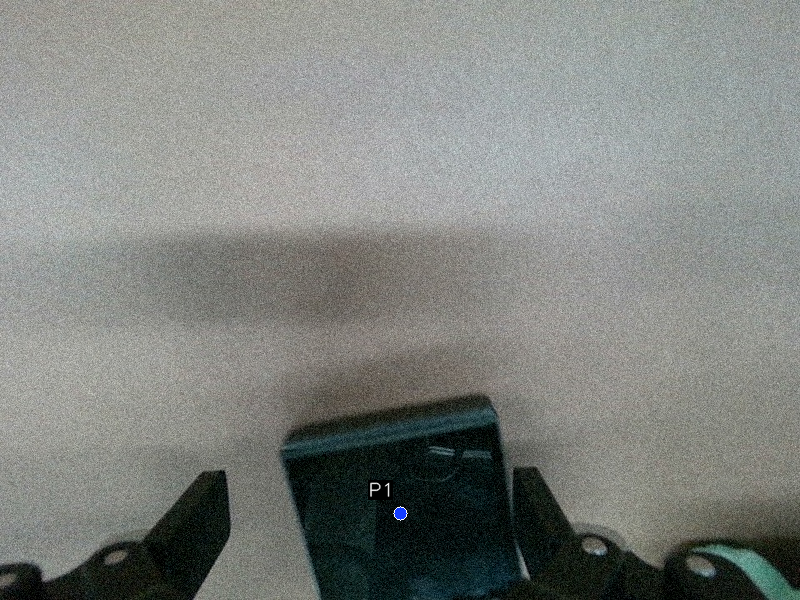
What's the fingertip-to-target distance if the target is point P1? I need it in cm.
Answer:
about 1.6cm
